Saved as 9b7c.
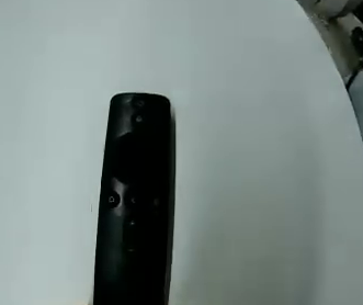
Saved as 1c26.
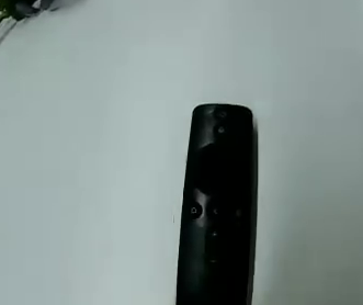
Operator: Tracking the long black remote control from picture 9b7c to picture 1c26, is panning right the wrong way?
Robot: no
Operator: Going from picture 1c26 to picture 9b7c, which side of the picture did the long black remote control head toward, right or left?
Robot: left
